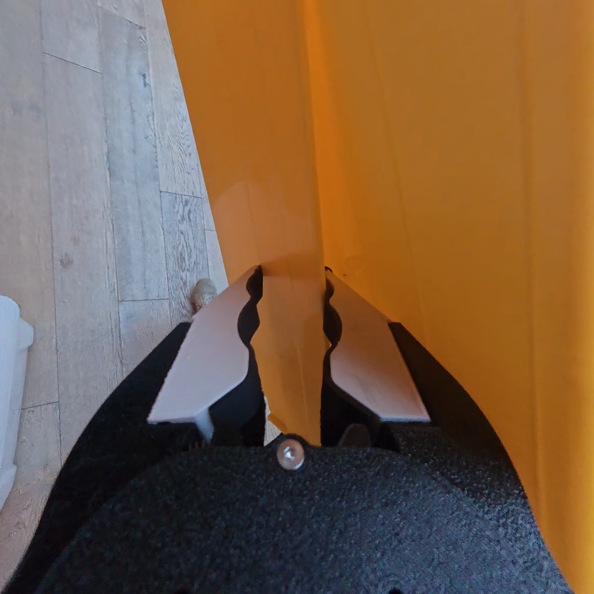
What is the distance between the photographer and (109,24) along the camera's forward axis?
40.54 inches

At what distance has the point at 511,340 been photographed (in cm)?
8.3

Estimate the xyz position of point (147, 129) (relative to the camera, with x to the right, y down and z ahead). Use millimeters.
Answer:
(-632, -707, 1051)

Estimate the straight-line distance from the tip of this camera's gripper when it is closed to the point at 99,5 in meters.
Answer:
1.67

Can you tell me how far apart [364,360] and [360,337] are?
10 mm

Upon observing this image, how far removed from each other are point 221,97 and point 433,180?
122mm

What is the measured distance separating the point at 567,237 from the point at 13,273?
1181 millimetres

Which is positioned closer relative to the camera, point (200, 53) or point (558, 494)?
point (558, 494)

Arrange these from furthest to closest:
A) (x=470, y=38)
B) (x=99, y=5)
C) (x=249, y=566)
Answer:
(x=99, y=5)
(x=470, y=38)
(x=249, y=566)

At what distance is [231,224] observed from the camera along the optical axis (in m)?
0.16

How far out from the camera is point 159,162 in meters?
1.06

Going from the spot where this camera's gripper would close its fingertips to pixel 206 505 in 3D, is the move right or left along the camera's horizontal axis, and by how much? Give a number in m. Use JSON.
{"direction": "left", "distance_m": 0.016}

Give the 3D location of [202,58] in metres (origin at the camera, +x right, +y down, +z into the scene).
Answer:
(-0.051, -0.129, 0.135)

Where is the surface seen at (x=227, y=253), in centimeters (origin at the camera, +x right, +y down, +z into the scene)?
(-5.1, -3.2, 18.3)

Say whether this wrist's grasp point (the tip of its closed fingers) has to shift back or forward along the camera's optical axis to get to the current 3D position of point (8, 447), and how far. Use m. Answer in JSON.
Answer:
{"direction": "forward", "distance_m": 0.528}

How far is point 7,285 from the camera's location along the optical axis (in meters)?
0.76

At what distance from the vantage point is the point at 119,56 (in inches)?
40.64

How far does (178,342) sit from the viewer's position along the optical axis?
3.34 inches

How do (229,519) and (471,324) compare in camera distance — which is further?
(471,324)

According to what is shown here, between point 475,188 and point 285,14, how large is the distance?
9.0cm

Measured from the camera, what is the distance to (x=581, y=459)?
3.25 inches

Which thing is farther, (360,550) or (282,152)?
(282,152)

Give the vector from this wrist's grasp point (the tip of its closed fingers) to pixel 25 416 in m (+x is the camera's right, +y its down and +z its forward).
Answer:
(-0.808, 0.370, 0.590)

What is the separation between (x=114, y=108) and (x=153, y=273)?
676 millimetres

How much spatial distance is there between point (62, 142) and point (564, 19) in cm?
131.3

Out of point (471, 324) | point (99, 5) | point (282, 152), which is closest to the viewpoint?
point (471, 324)

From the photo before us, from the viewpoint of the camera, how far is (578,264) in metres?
0.06
